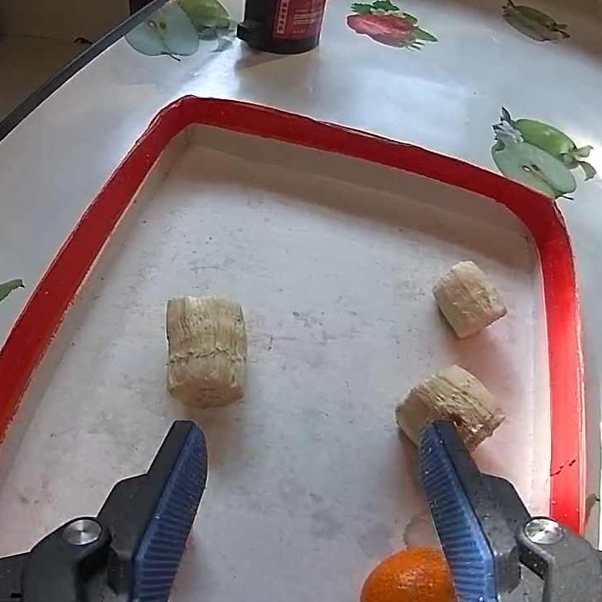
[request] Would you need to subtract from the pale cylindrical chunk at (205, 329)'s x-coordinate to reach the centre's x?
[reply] No
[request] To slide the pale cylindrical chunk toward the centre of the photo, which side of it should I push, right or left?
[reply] Left
